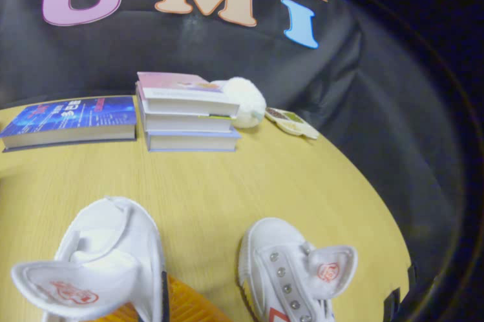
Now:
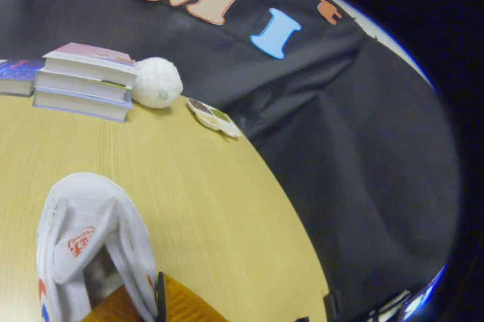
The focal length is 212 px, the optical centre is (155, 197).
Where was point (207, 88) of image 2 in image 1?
[269, 92]
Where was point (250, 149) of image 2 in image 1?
[328, 145]
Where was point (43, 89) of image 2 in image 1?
[156, 132]
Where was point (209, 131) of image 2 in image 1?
[293, 138]
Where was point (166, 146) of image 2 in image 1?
[278, 166]
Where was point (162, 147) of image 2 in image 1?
[276, 168]
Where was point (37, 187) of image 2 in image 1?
[214, 234]
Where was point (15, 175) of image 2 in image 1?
[187, 227]
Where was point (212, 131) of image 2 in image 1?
[296, 137]
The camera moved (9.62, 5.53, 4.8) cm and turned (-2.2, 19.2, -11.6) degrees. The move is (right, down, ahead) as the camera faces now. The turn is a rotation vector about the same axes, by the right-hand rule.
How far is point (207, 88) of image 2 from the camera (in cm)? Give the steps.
Same point in image 1: (269, 92)
Lens distortion: too large to triangulate
Depth: about 68.0 cm
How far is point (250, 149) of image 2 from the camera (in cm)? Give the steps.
Same point in image 1: (328, 145)
Lens distortion: too large to triangulate
Depth: about 57.9 cm
